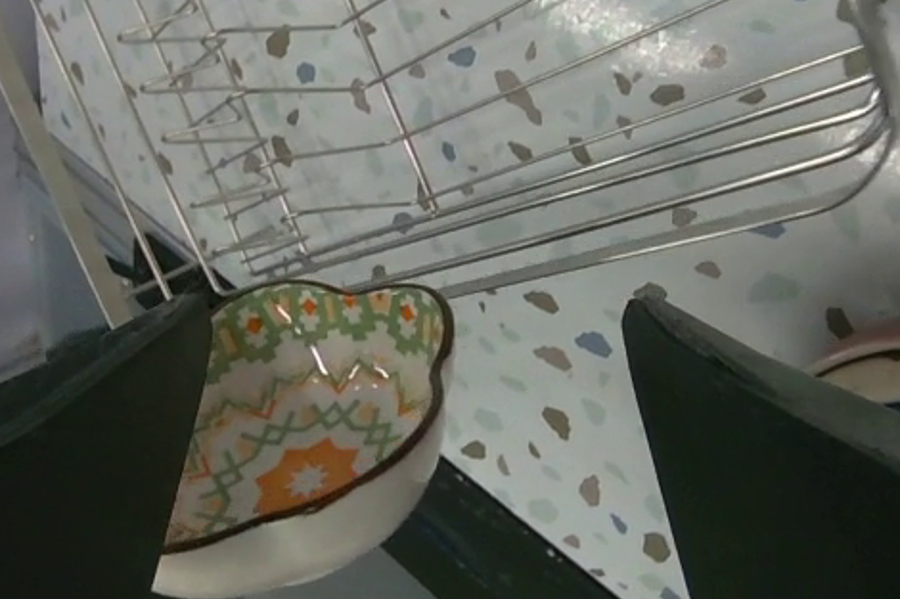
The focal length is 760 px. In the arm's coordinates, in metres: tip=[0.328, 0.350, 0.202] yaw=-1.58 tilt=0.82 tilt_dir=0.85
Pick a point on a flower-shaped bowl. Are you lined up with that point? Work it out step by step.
Flower-shaped bowl: at (315, 448)
Going straight down, the gripper lands at: (726, 118)
Gap right in the image: about -0.041 m
Gap up in the image: about -0.063 m
Image right, in the arm's axes = (cos(yaw), sin(yaw)) = (cos(-1.58), sin(-1.58)) = (-0.009, -1.000)
Image up, in the arm's axes = (-sin(yaw), cos(yaw)) = (1.000, -0.009)
Move = gap right * image right + gap up * image up = -0.041 * (-0.009, -1.000) + (-0.063) * (1.000, -0.009) = (-0.063, 0.042) m
Goal = tip + move = (0.328, 0.350) + (-0.063, 0.042) = (0.265, 0.392) m
Length of the move = sqrt((-0.063)^2 + 0.042^2) = 0.076 m
Lined up (within 0.02 m)? 0.076 >= 0.02, so no
